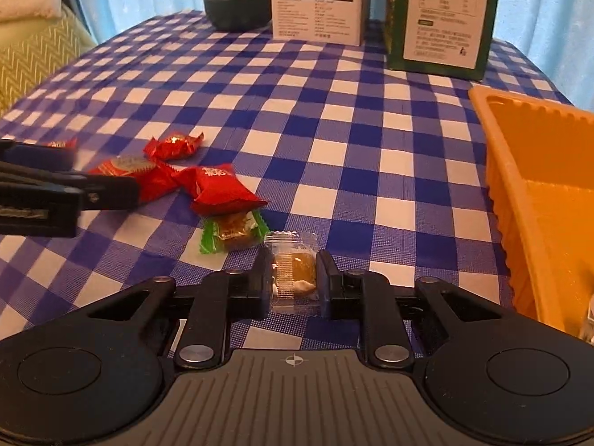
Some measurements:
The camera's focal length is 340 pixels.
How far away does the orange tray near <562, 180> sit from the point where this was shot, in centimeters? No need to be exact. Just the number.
22
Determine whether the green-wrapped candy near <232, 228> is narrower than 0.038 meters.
yes
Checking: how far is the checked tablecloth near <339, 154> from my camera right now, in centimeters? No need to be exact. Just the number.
26
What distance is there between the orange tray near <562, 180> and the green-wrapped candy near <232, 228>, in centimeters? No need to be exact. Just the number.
27
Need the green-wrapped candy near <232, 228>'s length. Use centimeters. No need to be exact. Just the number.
4
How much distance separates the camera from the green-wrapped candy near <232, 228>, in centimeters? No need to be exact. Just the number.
20
